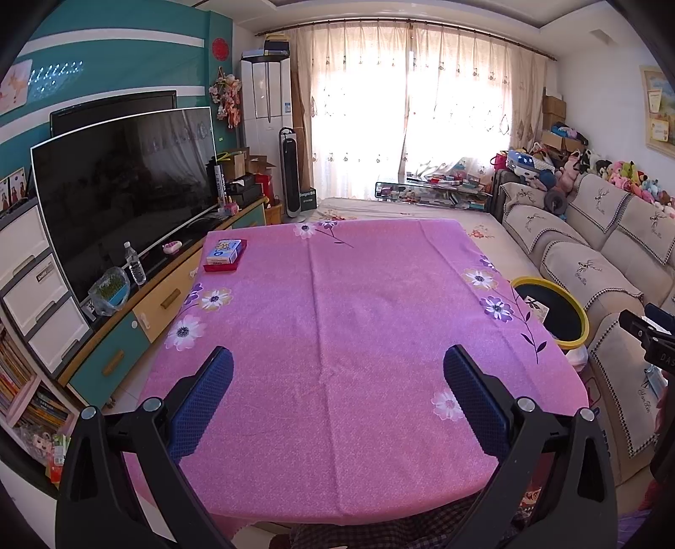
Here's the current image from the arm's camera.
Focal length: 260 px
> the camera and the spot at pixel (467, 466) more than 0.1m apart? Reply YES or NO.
YES.
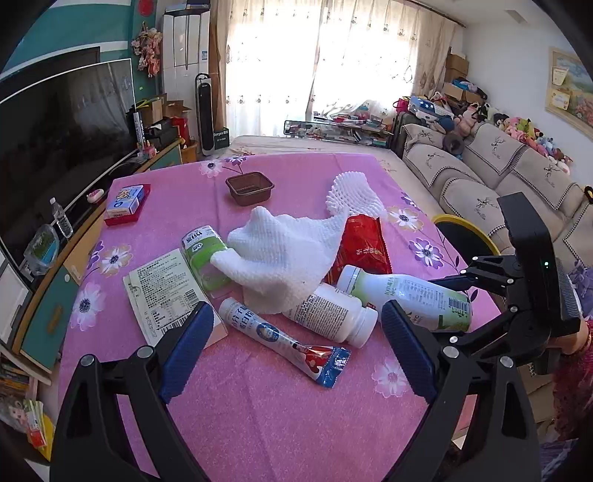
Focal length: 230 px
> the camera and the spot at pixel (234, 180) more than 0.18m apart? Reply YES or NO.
YES.
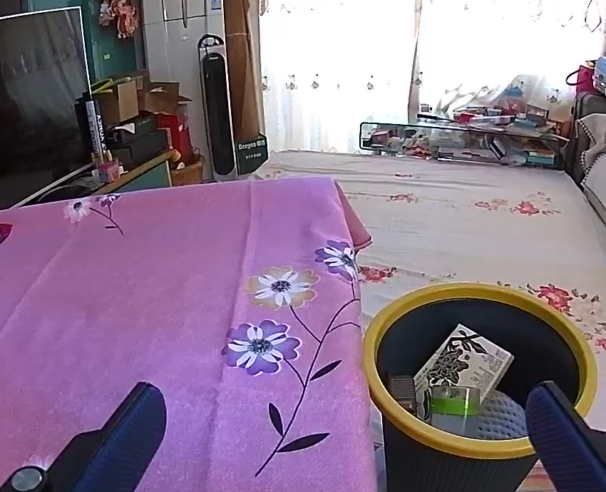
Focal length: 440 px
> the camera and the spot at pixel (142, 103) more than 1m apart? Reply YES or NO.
YES.
